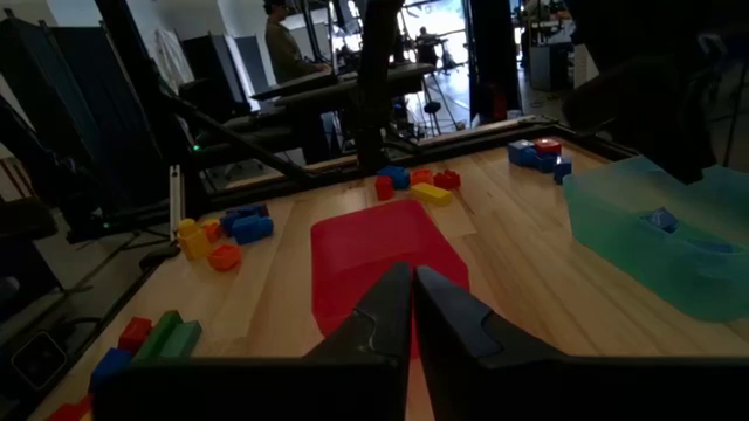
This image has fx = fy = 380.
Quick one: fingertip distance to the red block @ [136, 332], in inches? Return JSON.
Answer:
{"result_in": 15.2}
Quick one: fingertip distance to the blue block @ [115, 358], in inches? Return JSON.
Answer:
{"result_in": 14.4}
